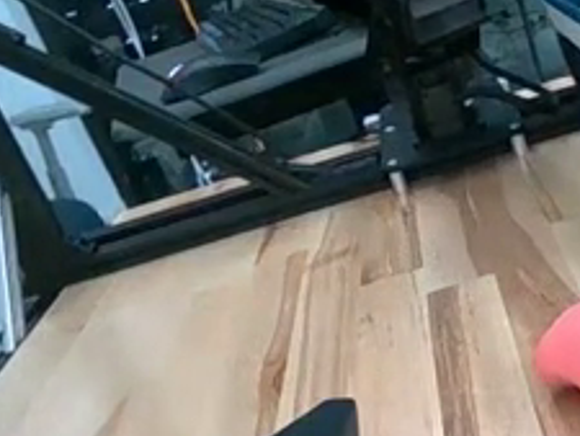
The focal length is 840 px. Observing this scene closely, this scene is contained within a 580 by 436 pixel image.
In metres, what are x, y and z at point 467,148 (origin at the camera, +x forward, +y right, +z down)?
(0.725, 0.156, -0.062)

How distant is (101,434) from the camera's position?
53.0cm

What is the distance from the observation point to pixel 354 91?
1151 mm

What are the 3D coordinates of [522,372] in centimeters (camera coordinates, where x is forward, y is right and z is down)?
(40.4, 11.6, 7.8)

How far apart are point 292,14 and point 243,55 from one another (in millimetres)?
127

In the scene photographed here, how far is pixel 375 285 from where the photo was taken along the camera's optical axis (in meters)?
0.576

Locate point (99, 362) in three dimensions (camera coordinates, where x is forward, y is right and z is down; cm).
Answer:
(63.7, -13.1, 10.4)

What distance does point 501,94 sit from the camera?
0.771 metres

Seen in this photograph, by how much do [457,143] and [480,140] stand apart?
0.021m

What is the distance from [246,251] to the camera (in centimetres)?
74.3

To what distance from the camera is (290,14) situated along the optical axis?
1.337 metres

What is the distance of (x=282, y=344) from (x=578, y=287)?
0.635ft

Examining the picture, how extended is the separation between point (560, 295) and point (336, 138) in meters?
0.722

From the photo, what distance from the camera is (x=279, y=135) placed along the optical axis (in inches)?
45.81

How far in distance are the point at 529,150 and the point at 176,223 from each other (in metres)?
0.342

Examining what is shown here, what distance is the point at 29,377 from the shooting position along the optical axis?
0.663 m

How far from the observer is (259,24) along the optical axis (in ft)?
4.486

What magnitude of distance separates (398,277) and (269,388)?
131mm
